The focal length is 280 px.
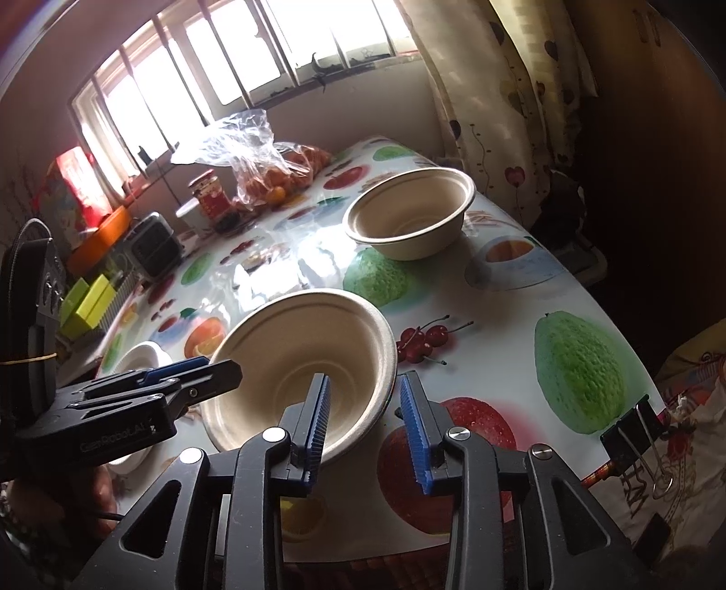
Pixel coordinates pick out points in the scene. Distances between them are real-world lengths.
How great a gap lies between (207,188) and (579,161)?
1026mm

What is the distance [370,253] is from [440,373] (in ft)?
0.534

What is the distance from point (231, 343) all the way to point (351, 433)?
117mm

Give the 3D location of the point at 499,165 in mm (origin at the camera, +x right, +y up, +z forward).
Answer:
(267, 279, 446)

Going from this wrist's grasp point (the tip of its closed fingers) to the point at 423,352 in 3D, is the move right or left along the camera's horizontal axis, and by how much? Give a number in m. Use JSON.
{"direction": "right", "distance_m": 0.043}

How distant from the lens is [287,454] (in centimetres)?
7.4

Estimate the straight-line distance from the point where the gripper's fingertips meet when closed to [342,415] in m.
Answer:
0.064

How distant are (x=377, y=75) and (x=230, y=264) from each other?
0.622 meters

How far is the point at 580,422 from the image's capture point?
120 millimetres

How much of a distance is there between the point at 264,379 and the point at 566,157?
0.965 meters

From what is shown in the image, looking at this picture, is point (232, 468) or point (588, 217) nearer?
point (232, 468)

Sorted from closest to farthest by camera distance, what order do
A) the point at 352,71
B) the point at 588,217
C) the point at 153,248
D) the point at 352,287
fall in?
the point at 352,287, the point at 153,248, the point at 352,71, the point at 588,217

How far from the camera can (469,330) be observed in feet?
0.629

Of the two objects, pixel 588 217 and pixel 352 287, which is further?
pixel 588 217

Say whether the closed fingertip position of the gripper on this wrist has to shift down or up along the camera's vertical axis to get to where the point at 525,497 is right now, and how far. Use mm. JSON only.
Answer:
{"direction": "down", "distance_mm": 17}

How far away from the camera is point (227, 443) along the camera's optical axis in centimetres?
13.5

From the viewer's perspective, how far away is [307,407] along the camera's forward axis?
9.6cm

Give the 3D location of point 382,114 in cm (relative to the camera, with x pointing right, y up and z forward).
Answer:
(5.4, 52.8, 62.6)

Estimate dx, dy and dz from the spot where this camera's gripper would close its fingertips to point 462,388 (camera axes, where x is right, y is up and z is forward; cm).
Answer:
(6.3, -1.5, 3.7)

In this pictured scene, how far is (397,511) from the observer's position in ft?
0.424

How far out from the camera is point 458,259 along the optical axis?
0.242m

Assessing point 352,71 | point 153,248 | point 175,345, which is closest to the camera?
point 175,345

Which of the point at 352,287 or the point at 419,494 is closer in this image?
the point at 419,494

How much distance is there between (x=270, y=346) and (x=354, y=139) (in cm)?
67.8

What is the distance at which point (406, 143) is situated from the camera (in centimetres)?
68.9

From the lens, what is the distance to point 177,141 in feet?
1.957

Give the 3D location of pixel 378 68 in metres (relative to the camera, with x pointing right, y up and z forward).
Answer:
(0.042, 0.640, 0.542)
